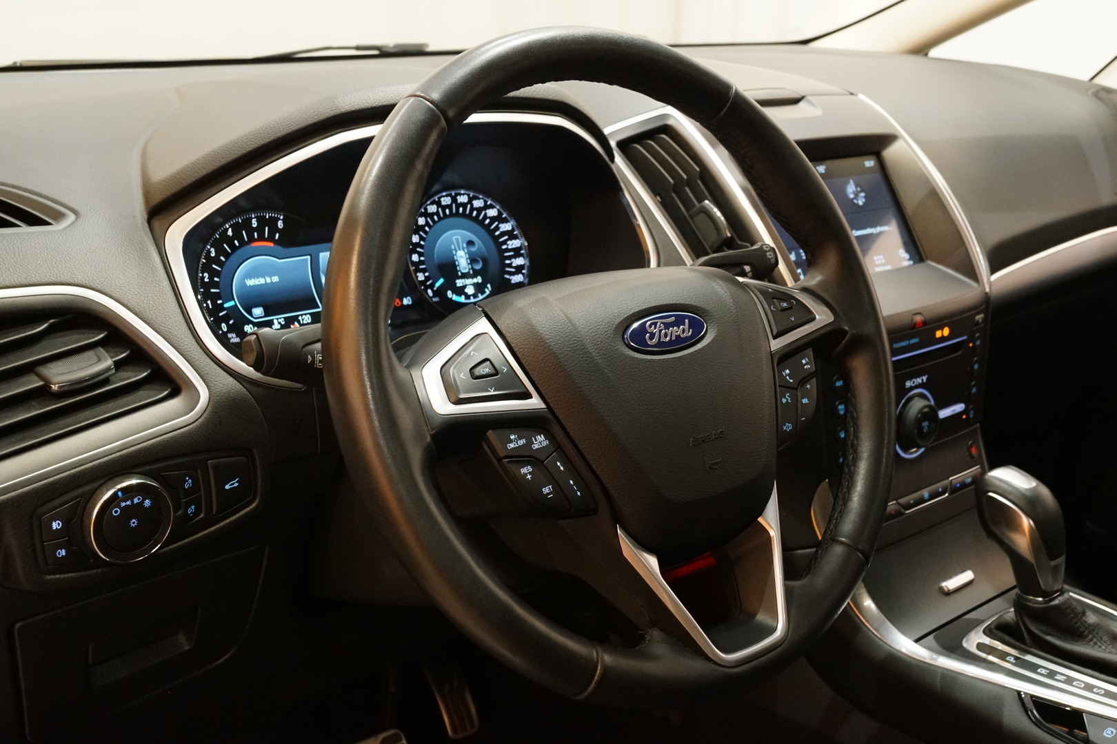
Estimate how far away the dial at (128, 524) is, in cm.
67.0
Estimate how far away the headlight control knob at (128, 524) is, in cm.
67.0
